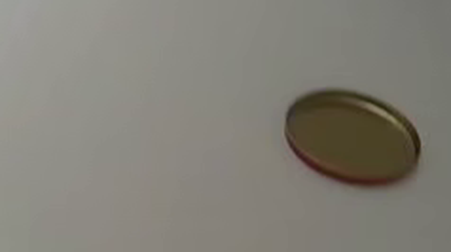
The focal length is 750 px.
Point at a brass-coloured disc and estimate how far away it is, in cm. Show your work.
Location: (347, 133)
Edges: (286, 115), (418, 159)
Apparent span = √((418 - 286)² + (159 - 115)²) = 139 px
True span ≈ 7.0 cm
Depth = focal length · true span / apparent span = 750 · 7.0 / 139 = 37.8 cm
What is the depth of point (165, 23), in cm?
43.2
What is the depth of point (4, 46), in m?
0.407
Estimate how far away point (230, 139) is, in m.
0.377
